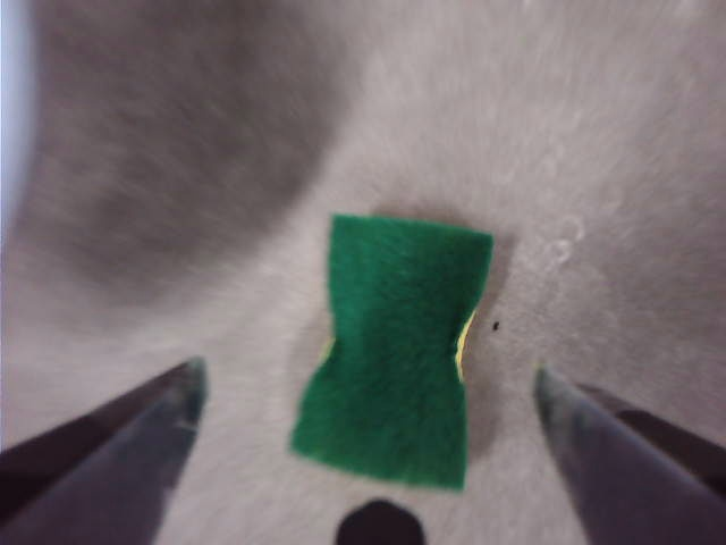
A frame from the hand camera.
Find the left/right offset of the sponge relative to the tips of the gripper. Measure in centimeters. Roughly is fine. Answer in a sentence.
With respect to the gripper tips, the lateral displacement of the sponge is 1 cm to the right.

If the gripper moves 2 cm in the direction it points, is it still short of the sponge, or not? (yes/no)
yes

